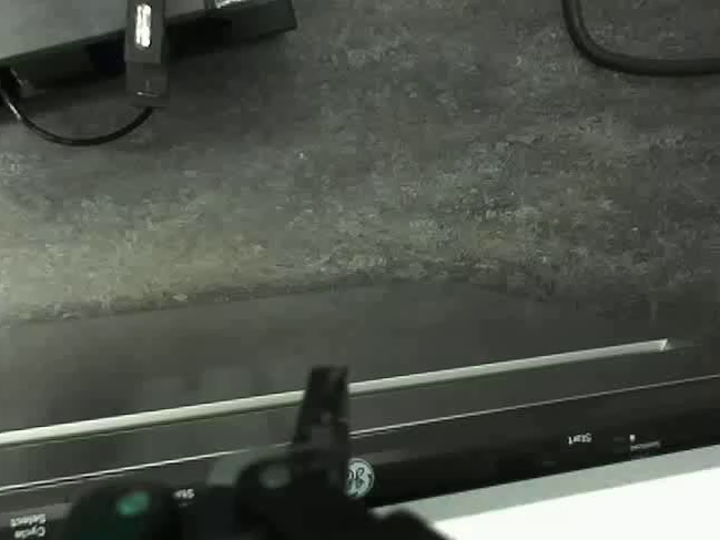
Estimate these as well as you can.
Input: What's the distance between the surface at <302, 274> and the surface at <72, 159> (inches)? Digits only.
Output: 13.7
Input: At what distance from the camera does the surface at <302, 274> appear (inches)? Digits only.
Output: 47.2
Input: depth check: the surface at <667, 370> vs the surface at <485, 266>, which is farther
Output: surface at <485, 266>
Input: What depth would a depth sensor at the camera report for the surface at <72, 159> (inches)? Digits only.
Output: 44.1
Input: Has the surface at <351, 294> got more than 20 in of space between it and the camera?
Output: yes
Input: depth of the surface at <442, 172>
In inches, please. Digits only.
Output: 48.2
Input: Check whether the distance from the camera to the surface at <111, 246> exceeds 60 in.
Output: no
